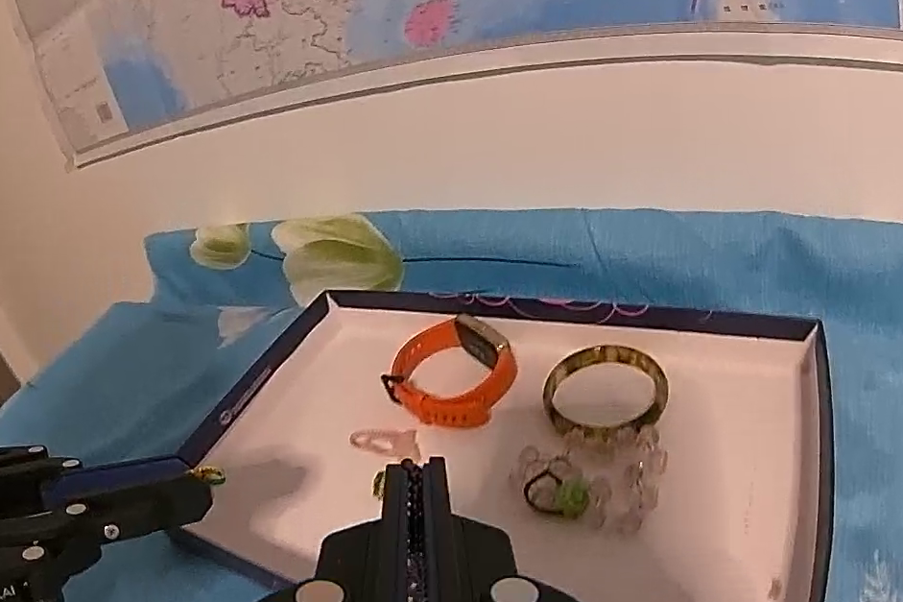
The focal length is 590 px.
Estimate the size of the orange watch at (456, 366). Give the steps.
Real span ≈ 6.2 cm
Edges: (420, 420), (485, 324)
Span in the image = √((485 - 420)² + (420 - 324)²) = 116 px
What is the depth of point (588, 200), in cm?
35.3
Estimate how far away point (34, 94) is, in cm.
57.2
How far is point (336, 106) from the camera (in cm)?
39.9
